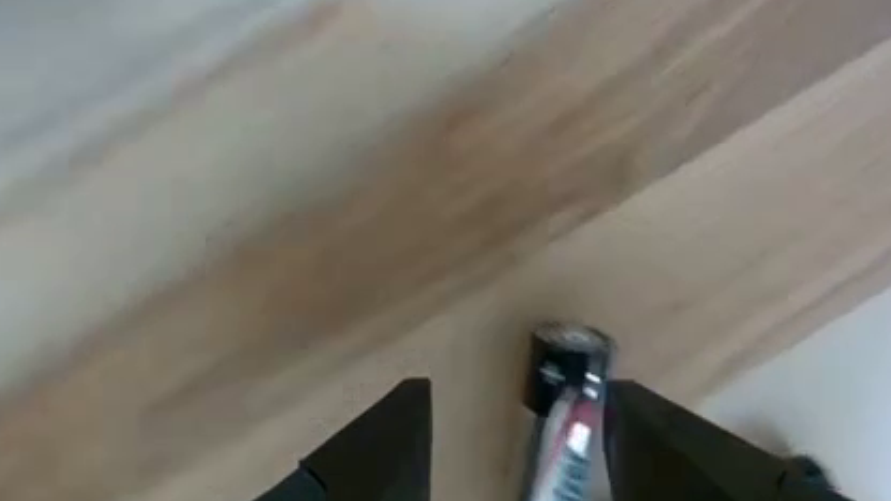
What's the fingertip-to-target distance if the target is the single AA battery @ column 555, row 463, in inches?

0.9 inches in a straight line.

